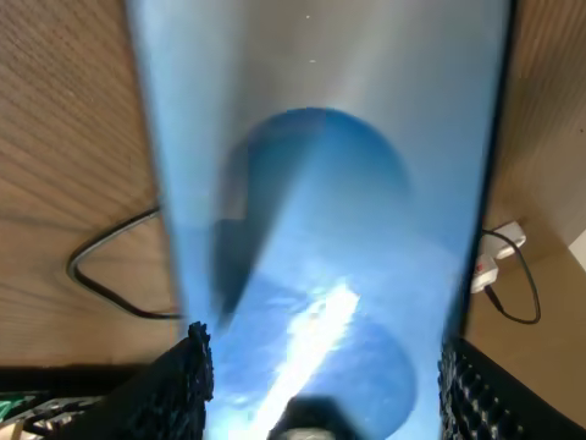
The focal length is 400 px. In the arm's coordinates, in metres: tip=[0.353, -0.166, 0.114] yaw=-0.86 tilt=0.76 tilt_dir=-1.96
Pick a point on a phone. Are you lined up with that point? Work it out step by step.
Phone: at (321, 102)
Spot straight below the gripper: (196, 33)
Gap right in the picture ≈ 0.048 m
Gap up in the picture ≈ -0.053 m
Picture right, in the arm's axes = (cos(yaw), sin(yaw)) = (cos(-0.86), sin(-0.86)) = (0.652, -0.758)
Picture up, in the arm's axes = (-sin(yaw), cos(yaw)) = (0.758, 0.652)
Move = gap right · picture right + gap up · picture up = 0.048 · (0.652, -0.758) + (-0.053) · (0.758, 0.652) = (-0.009, -0.071) m
Target = tip + move = (0.353, -0.166) + (-0.009, -0.071) = (0.344, -0.237) m
Distance to move = √((-0.009)² + (-0.071)²) = 0.072 m
Lined up (within 0.02 m)? 0.072 ≥ 0.02, so no
